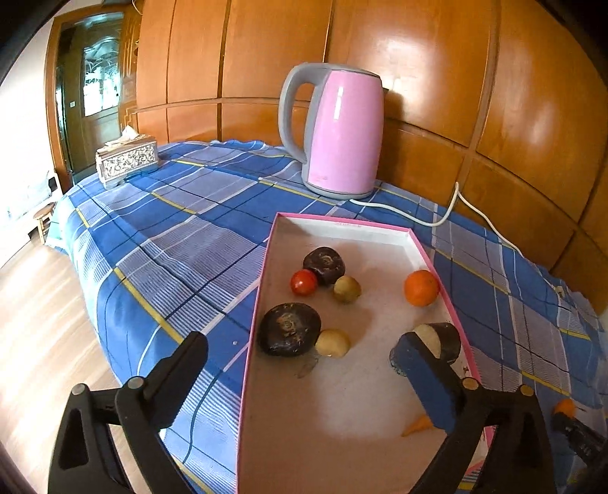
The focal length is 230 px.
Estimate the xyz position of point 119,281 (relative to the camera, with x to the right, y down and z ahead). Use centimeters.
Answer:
(-21.8, 1.9, 21.7)

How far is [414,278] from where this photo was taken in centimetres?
22.5

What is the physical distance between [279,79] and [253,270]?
1.895 ft

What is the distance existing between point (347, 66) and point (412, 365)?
41.1cm

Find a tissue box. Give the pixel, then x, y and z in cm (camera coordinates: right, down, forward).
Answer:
(126, 160), at (-43.5, -25.9, 41.3)

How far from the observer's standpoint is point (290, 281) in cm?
22.7

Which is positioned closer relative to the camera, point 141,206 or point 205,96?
point 141,206

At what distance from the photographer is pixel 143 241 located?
0.272 metres

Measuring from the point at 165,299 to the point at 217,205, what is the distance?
0.206 metres

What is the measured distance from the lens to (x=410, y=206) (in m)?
0.431

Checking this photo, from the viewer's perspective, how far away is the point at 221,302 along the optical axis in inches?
8.52

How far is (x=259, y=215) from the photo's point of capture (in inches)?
13.75

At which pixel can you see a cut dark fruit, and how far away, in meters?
(437,336), 0.135 meters

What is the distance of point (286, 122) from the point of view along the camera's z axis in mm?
338

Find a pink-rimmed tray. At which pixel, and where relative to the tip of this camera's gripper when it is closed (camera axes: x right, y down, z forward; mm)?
[262,289], offset (-35, -13, 73)

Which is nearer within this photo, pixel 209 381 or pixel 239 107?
pixel 209 381

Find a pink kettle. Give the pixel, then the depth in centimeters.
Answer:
(340, 131), 33.5 centimeters

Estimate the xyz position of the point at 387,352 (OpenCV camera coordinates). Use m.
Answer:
(0.077, 0.079, 0.190)

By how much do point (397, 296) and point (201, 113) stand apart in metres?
0.890

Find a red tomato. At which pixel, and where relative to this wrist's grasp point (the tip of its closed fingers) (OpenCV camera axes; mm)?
(304, 282), offset (2, -18, 89)

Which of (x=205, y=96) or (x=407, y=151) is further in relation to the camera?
(x=205, y=96)

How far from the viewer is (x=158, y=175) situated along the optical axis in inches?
18.50
